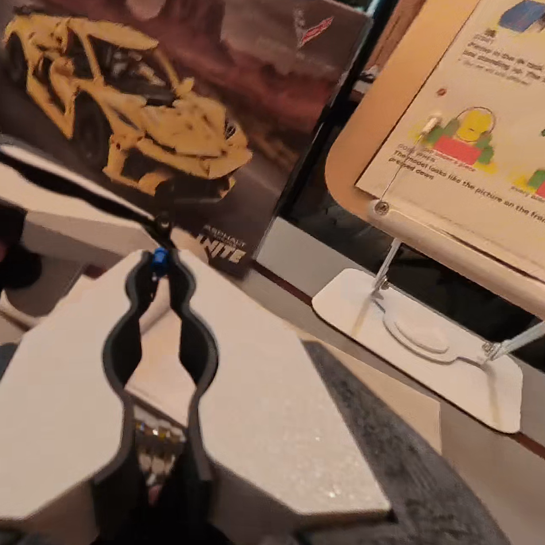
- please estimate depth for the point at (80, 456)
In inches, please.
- It's about 2.6 in away.
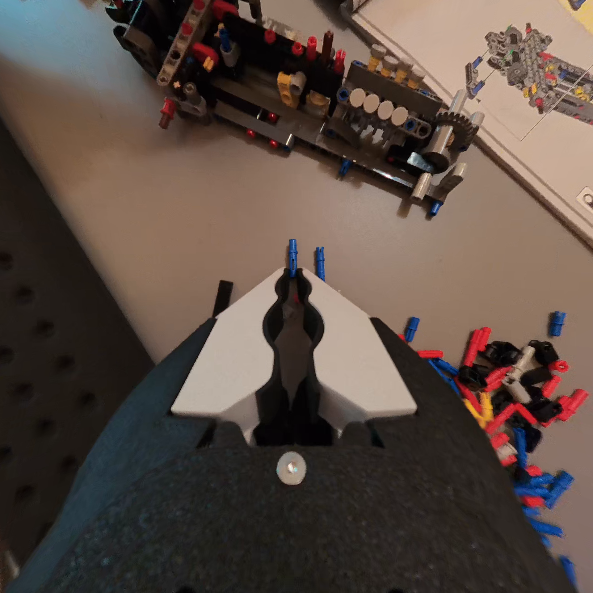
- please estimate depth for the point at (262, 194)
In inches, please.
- It's about 6.4 in away.
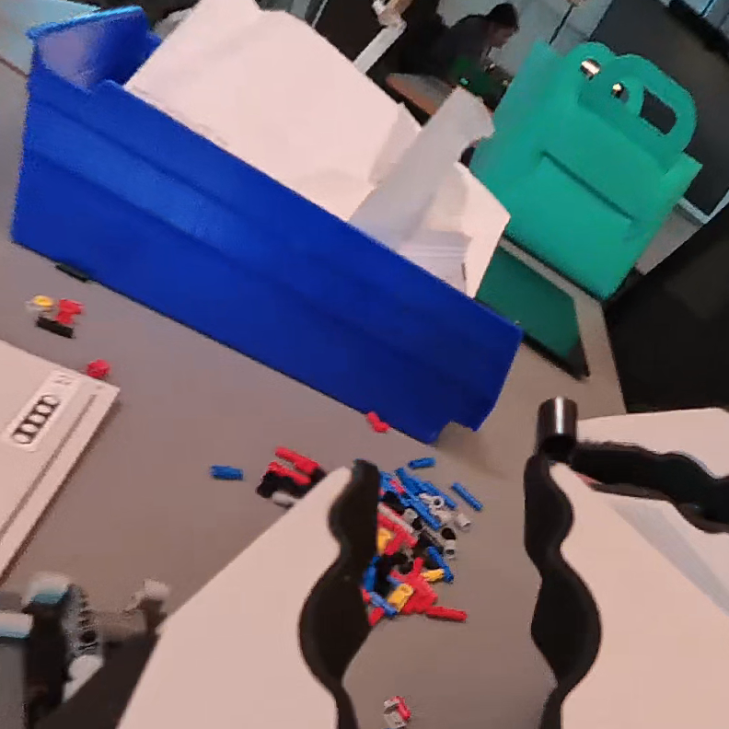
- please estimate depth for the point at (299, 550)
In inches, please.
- It's about 4.3 in away.
